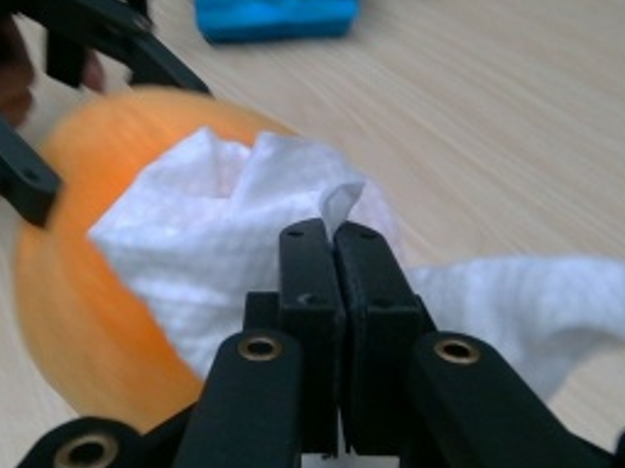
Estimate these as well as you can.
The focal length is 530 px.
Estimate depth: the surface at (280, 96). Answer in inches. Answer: 13.2
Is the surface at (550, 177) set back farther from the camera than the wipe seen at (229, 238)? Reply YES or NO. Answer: YES
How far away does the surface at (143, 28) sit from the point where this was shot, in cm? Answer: 19.6
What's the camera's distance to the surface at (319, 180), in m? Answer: 0.122
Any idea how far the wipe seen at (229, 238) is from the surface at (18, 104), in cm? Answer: 17.7
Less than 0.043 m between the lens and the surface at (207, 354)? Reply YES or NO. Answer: NO
